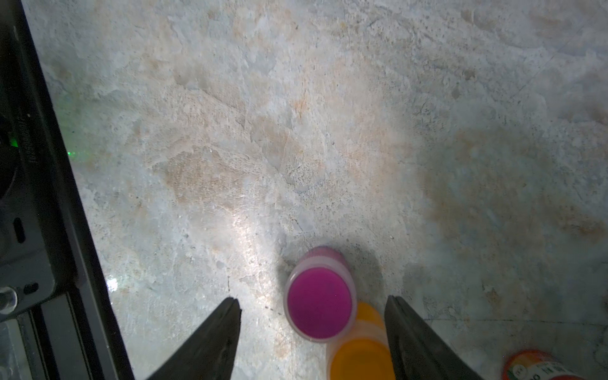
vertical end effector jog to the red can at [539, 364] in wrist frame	3.3 centimetres down
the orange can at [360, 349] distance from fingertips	2.8 centimetres
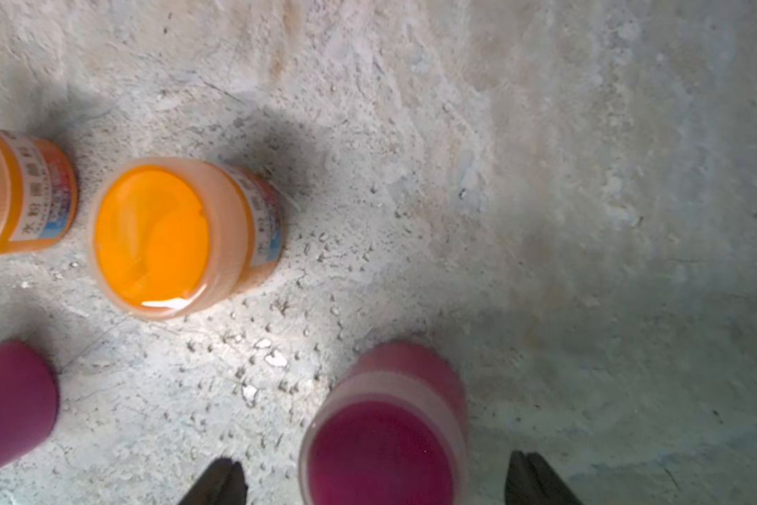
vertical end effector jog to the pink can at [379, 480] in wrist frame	0.8 centimetres up
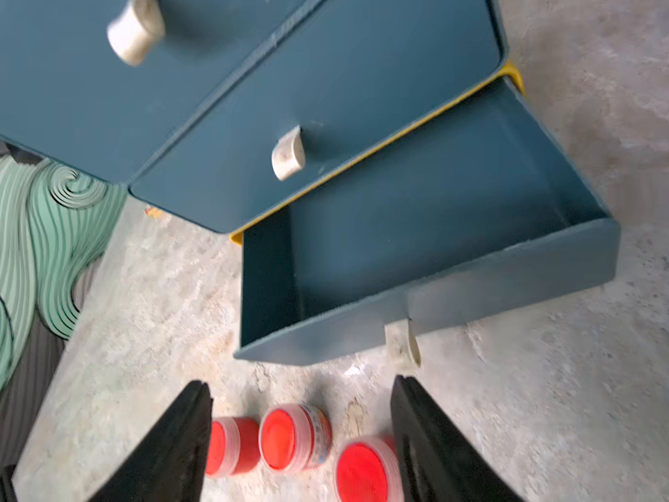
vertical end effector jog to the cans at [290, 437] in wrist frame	10.0 centimetres down
